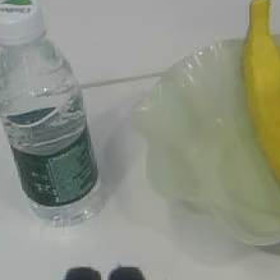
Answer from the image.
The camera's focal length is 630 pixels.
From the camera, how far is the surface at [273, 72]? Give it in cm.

About 50.3 cm from the camera.

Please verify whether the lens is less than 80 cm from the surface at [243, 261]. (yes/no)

Yes.

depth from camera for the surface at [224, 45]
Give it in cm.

52.9 cm from the camera.

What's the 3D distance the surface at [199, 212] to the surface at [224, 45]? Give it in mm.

147 mm

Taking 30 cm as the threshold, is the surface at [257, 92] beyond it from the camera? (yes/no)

Yes.

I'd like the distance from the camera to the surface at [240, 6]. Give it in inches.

It's 26.6 in away.

